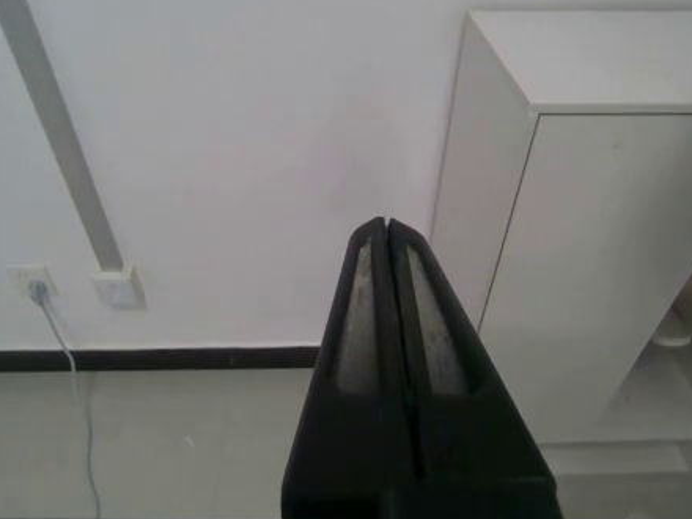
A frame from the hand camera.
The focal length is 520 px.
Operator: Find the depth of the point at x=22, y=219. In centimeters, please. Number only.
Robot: 78.4
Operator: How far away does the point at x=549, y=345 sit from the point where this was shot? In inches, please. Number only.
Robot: 25.5
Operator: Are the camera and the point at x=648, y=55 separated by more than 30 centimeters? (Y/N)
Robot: Y
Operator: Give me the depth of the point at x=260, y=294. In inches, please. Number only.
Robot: 36.1
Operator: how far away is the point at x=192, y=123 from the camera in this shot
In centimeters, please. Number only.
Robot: 69.0
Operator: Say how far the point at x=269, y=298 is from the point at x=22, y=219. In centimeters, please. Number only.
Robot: 40.5
